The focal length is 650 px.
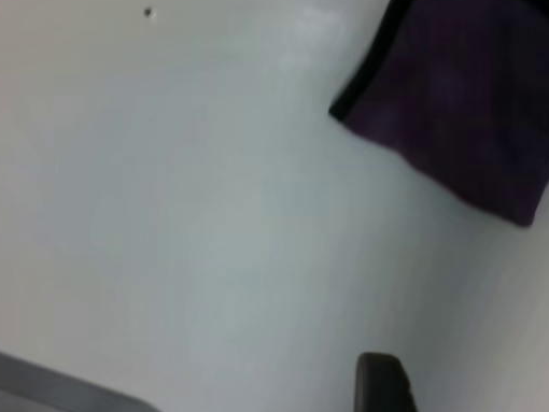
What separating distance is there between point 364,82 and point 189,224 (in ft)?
0.422

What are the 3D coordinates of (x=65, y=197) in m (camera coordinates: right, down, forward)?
(-0.124, -0.005, 0.385)

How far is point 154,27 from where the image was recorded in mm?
351

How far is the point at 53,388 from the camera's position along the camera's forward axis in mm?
428

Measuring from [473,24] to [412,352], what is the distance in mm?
193

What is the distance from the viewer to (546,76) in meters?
0.340

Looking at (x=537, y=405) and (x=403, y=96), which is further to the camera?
(x=537, y=405)

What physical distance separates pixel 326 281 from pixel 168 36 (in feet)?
0.545

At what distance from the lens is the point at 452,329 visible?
1.291ft

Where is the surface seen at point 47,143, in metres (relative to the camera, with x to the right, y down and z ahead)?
(-0.130, -0.036, 0.375)

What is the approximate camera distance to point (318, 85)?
1.165 ft

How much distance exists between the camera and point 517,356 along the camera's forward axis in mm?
396

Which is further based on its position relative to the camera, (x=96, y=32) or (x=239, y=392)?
(x=239, y=392)

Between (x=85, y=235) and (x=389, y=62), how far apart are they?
7.93 inches

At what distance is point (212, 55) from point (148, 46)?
3.5cm

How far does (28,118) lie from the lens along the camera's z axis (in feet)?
1.220

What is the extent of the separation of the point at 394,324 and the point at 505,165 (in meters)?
0.113

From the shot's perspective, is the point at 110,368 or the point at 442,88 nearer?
the point at 442,88

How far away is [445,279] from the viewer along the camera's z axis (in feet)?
1.260

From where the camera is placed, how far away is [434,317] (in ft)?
1.286

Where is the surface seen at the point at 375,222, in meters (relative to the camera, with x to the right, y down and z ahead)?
(0.058, 0.009, 0.376)
